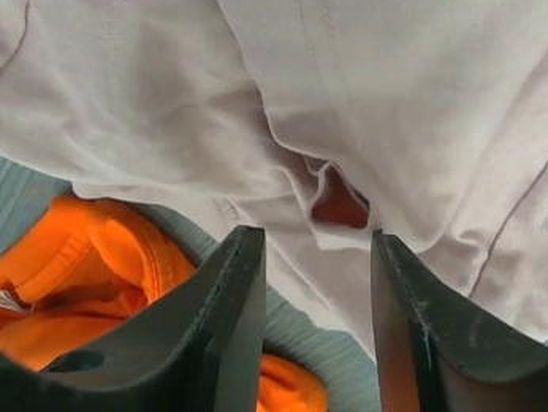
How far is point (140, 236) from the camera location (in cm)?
25.4

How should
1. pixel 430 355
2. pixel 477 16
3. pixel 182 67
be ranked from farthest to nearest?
pixel 182 67 → pixel 477 16 → pixel 430 355

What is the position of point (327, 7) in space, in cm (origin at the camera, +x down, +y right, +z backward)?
(-4.4, 1.2, -13.6)

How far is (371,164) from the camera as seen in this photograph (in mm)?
167

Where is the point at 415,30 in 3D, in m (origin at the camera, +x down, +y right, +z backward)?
(-0.039, 0.031, -0.134)

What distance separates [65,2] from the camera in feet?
0.54

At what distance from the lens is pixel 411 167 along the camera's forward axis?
0.546 ft

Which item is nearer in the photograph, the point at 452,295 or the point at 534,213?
the point at 452,295

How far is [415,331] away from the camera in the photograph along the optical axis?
8.4 centimetres

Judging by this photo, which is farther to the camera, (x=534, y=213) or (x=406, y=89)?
(x=534, y=213)

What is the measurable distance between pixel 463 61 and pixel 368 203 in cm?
4.7

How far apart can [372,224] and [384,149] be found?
0.068 feet

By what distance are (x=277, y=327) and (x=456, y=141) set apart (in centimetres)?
16.6

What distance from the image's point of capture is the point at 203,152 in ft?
0.59

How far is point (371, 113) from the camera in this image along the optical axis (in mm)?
155

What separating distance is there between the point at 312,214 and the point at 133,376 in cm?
10.6

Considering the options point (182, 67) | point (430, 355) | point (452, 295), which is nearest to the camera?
point (430, 355)

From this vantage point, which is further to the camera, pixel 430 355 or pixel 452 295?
pixel 452 295

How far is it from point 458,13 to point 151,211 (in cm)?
16.8

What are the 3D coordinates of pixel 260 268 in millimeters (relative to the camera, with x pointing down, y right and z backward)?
(13, -3, -135)

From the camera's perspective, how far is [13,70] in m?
0.17

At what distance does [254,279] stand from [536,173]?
3.78 inches

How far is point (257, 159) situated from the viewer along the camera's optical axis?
182 millimetres
